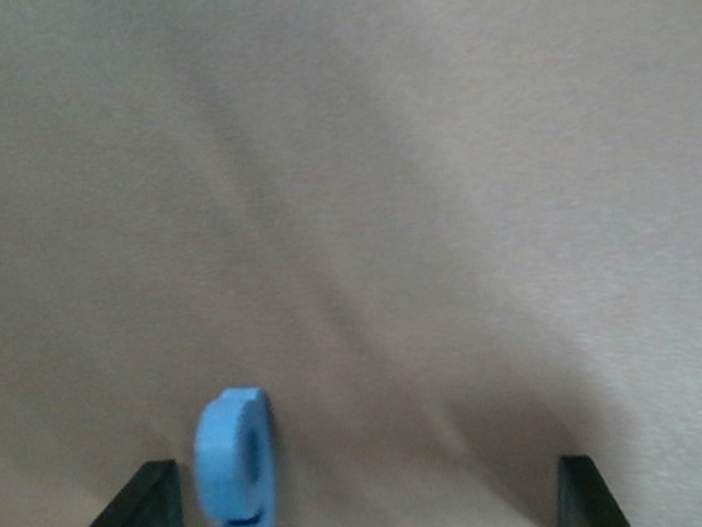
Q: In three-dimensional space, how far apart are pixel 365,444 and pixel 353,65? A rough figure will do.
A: approx. 3 inches
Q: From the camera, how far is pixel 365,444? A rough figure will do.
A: approx. 6 inches
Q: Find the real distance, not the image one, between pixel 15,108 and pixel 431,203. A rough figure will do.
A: approx. 4 inches
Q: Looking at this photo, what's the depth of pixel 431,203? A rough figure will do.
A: approx. 6 inches
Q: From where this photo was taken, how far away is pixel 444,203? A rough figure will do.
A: approx. 6 inches
